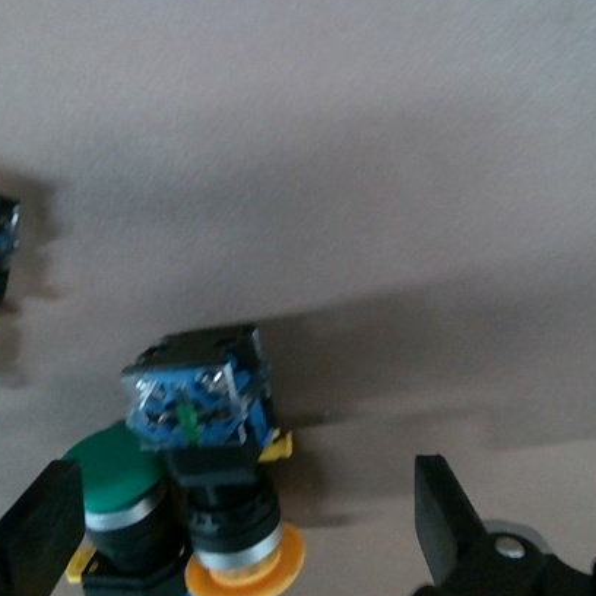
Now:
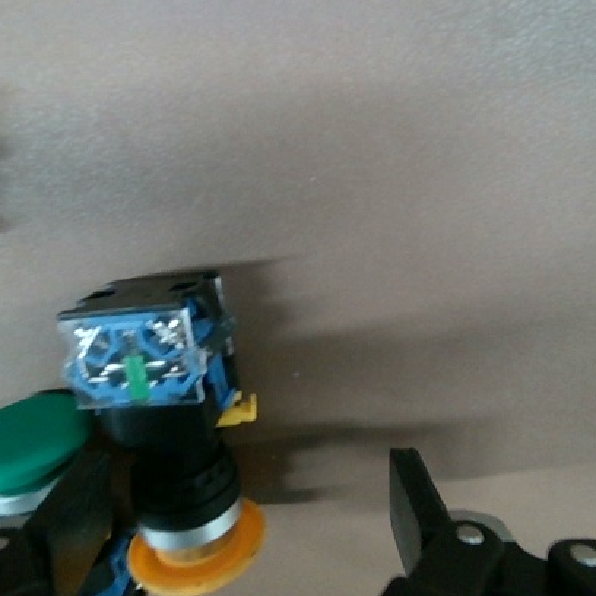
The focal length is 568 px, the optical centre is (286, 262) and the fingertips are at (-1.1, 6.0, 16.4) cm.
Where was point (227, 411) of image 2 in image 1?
[266, 448]
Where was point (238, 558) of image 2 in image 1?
[282, 576]
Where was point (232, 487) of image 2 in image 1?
[274, 513]
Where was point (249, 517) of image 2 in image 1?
[289, 540]
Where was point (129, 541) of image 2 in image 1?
[187, 561]
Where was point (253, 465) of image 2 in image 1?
[292, 489]
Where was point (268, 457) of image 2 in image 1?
[304, 485]
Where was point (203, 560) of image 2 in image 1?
[251, 578]
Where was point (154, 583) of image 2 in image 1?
out of view
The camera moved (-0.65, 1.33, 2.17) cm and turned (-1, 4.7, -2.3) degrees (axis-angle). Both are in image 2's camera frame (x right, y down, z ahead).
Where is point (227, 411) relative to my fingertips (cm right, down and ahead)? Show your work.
Match in image 1: (266, 448)
Lens distortion: small
Corrected for the turn = (266, 448) rotated by (1, -4.7, 2.3) degrees = (212, 436)
Shift in y = 436 - 411 = 25 px
Pixels from centre = 436 - 262 = 174 px
Depth = (focal length · move down - pixels from centre · move ahead) / shift = (568 · 1.33 - 174 · 2.17) / 25 = (755.44 - 377.58) / 25 = 377.86 / 25 = 15.1 cm
Right of the camera = (x - centre x) · depth / focal length = (227 - 286) · 15.1 / 568 = -1.6 cm
Down from the camera = (y - centre y) · depth / focal length = (411 - 262) · 15.1 / 568 = 4.0 cm
From the fingertips = (right, down, depth) - fingertips = (-1.6, 4.0, 15.1) - (-1.1, 6.0, 16.4) = (-0.5, -2.0, -1.3) cm
Between the fingers? no
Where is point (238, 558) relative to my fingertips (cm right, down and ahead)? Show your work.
Match in image 1: (282, 576)
Lens distortion: small
Corrected for the turn = (282, 576) rotated by (1, -4.7, 2.3) degrees = (223, 563)
Shift in x = 223 - 238 = -15 px
Pixels from centre = 223 - 286 = -63 px
Depth = (focal length · move right - pixels from centre · move ahead) / shift = (568 · (-0.65) - (-63) · 2.17) / (-15) = (-369.2 - (-136.71)) / (-15) = -232.49 / (-15) = 15.5 cm
Right of the camera = (x - centre x) · depth / focal length = (238 - 286) · 15.5 / 568 = -1.3 cm
Down from the camera = (y - centre y) · depth / focal length = (558 - 262) · 15.5 / 568 = 8.1 cm
From the fingertips = (right, down, depth) - fingertips = (-1.3, 8.1, 15.5) - (-1.1, 6.0, 16.4) = (-0.2, 2.1, -0.9) cm
Between the fingers? no
